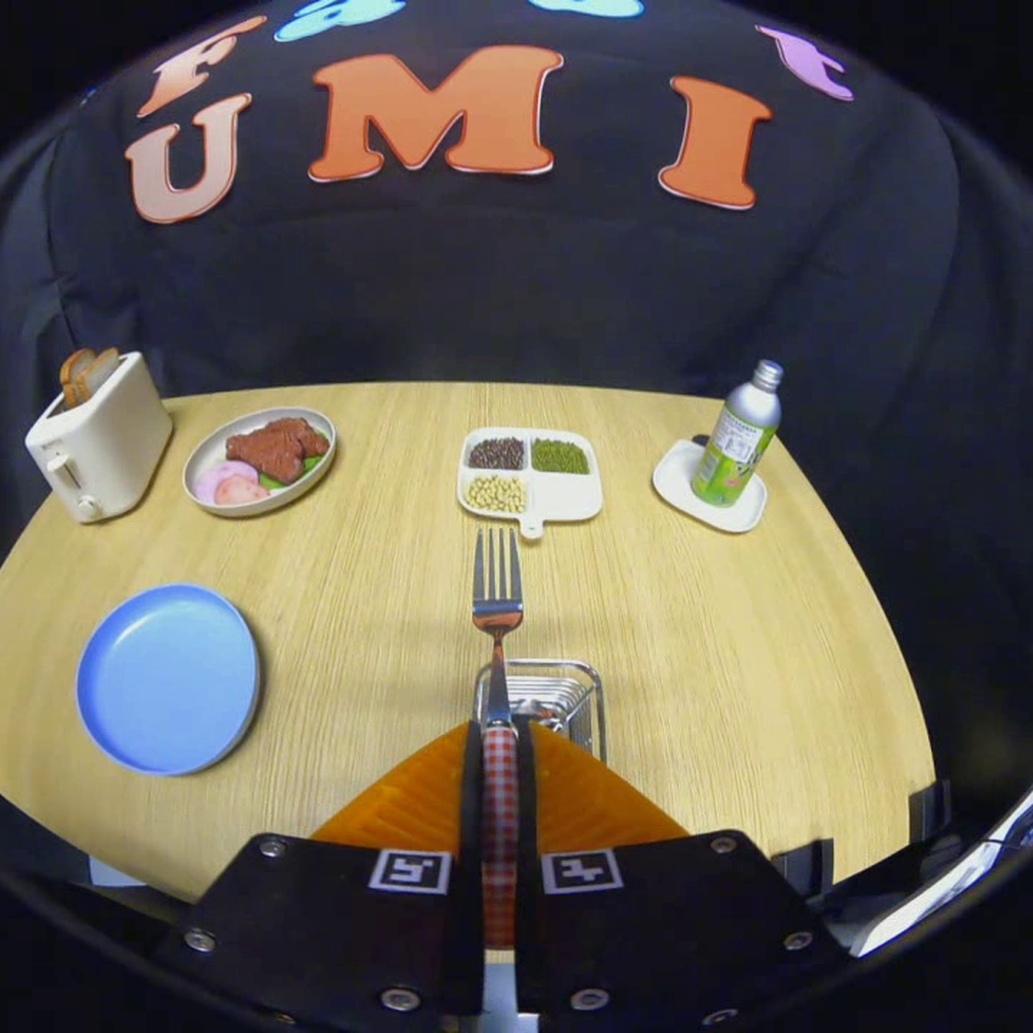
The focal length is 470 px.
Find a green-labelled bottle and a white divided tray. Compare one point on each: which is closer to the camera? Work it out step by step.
Green-labelled bottle: at (749, 413), depth ≈ 39.3 cm
White divided tray: at (564, 497), depth ≈ 49.2 cm
Compare the depths: 39.3 < 49.2
Answer: green-labelled bottle
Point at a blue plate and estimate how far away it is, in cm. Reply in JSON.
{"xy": [168, 672], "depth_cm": 32.4}
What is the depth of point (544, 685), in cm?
34.1
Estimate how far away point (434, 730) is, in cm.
32.1
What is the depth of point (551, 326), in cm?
65.2
